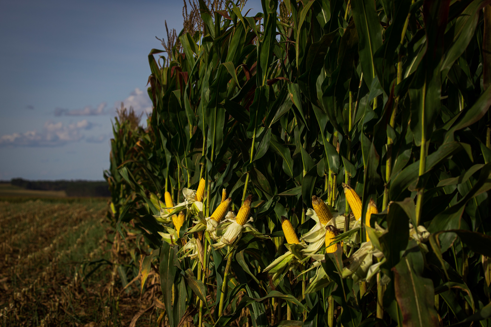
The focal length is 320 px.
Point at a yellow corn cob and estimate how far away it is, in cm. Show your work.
Pixel: (369, 214)
Endpoints: (366, 241), (372, 199)
Apparent span = sqrt((372 - 366)^2 + (241 - 199)^2) = 42 px
Real span ≈ 15.0 cm
Distance = focal length * real span / apparent span = 320 * 15.0 / 42 = 114.3 cm
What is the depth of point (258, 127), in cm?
156.9
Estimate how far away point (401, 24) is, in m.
1.060
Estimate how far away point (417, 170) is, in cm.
105.1
